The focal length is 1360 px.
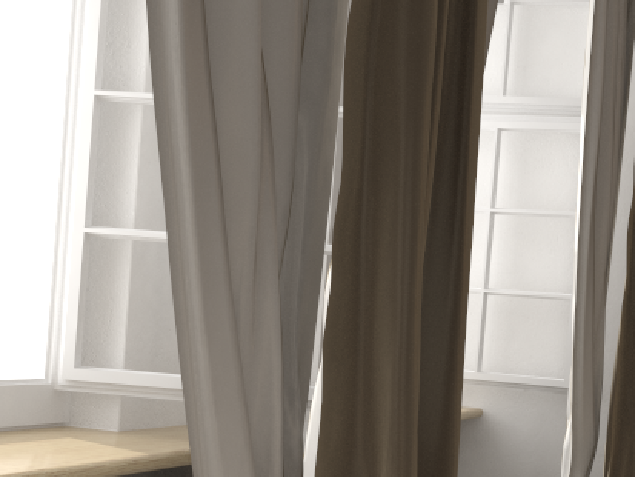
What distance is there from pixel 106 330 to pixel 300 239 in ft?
3.66

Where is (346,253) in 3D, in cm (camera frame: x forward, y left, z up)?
(166, -4, -2)

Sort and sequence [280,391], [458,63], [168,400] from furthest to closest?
[168,400]
[458,63]
[280,391]

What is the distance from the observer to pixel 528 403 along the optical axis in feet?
15.0

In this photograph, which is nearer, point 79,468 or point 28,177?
point 79,468

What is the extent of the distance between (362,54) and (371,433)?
0.46 meters

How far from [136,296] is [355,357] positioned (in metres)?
1.20

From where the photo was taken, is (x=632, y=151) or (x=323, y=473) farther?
(x=632, y=151)

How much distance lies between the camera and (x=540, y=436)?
455 centimetres

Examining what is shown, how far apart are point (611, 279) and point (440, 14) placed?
2.73 meters

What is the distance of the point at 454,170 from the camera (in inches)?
78.7

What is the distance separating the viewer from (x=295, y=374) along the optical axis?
176 cm

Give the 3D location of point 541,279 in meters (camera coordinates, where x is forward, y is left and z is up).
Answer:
(4.60, -0.76, -0.14)

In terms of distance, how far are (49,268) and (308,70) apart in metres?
1.12

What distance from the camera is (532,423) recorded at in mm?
4568

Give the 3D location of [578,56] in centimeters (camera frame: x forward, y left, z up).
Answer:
(462, -88, 61)

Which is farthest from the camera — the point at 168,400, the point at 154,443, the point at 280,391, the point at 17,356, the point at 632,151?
the point at 632,151

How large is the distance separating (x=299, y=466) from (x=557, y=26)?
125 inches

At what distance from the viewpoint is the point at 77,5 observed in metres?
2.77

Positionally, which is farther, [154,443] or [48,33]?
[48,33]

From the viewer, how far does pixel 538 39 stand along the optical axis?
15.3 feet

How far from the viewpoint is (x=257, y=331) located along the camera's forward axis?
5.17 feet

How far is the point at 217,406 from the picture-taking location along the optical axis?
1.51 meters
